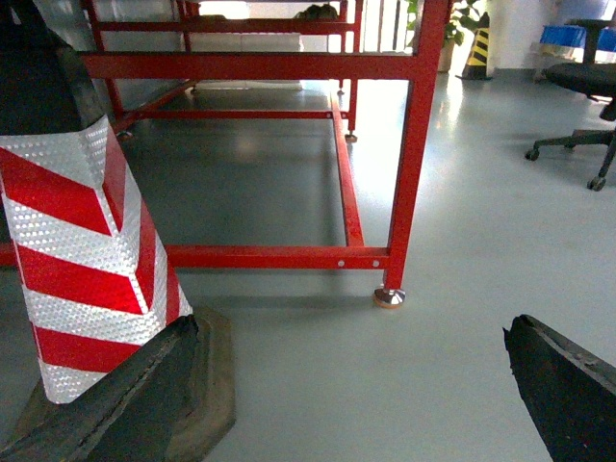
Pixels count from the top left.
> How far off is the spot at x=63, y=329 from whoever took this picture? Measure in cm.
About 55.7 centimetres from the camera.
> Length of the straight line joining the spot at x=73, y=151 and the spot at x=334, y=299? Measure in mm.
Straight line: 675 millimetres.
